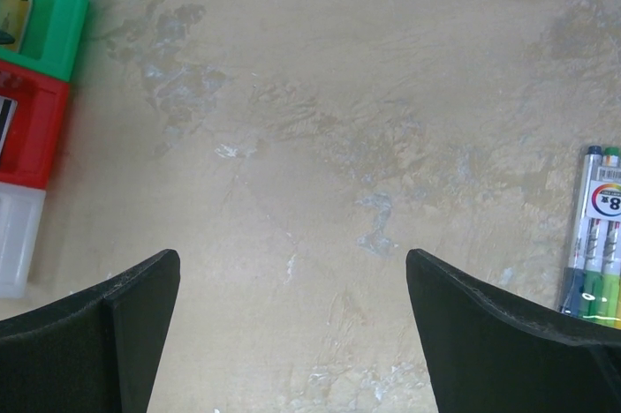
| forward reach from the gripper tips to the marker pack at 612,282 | 2.4 in |
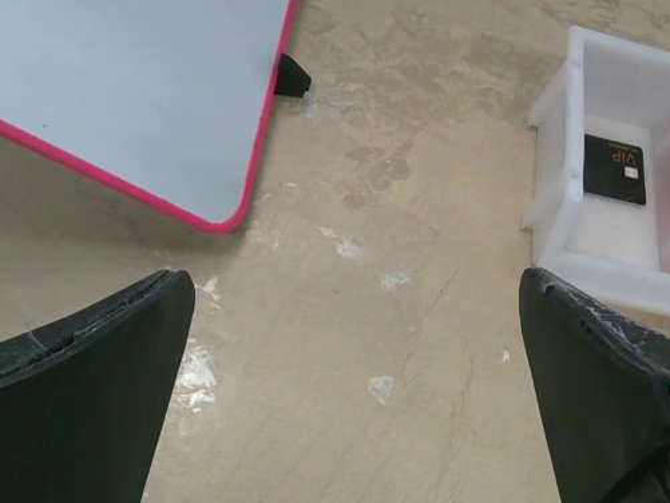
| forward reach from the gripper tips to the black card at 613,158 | 9.5 in |
